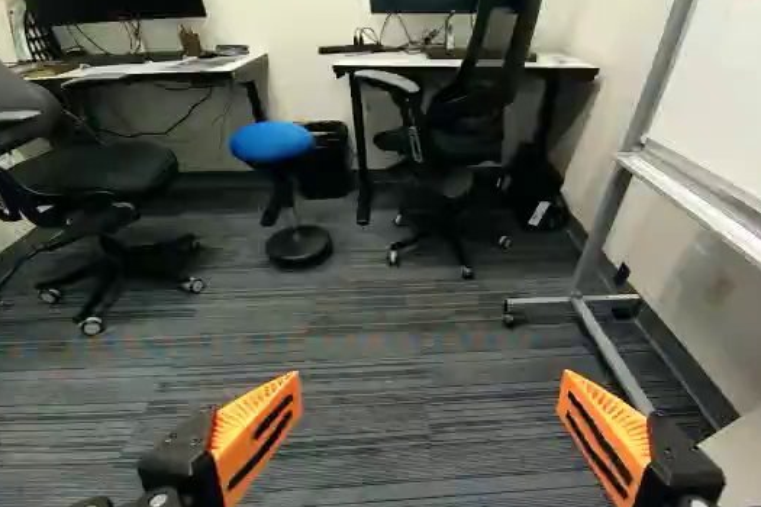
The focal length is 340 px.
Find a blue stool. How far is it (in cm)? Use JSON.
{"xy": [271, 147], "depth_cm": 127.4}
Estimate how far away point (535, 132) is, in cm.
212.4
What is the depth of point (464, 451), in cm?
99.4
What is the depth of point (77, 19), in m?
1.574
